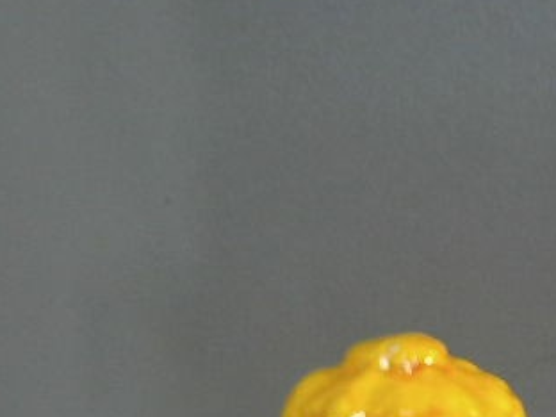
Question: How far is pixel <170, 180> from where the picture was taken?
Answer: About 0.206 metres.

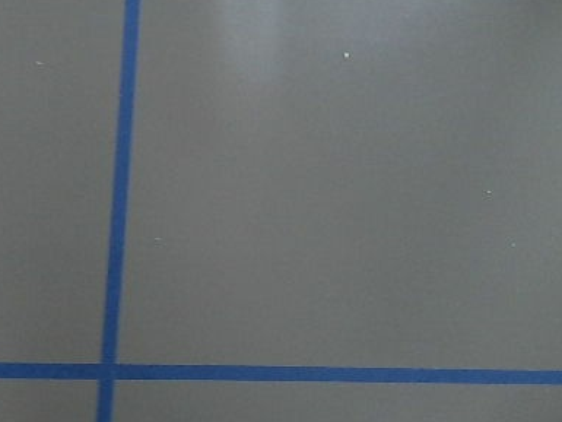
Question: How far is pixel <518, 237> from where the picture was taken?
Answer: About 0.514 metres.

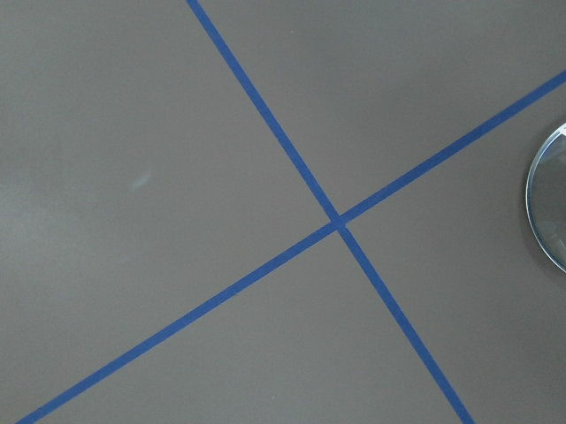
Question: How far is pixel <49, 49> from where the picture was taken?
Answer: About 0.425 metres.

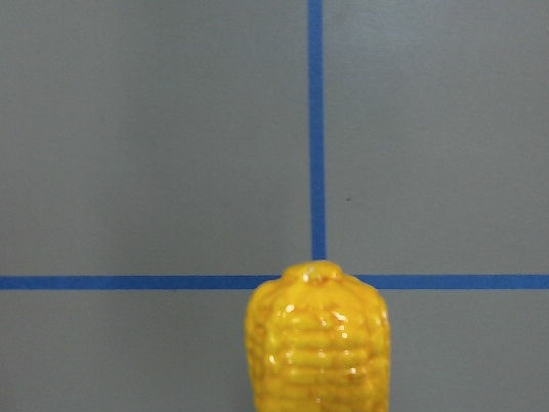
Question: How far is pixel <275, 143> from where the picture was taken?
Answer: About 0.329 metres.

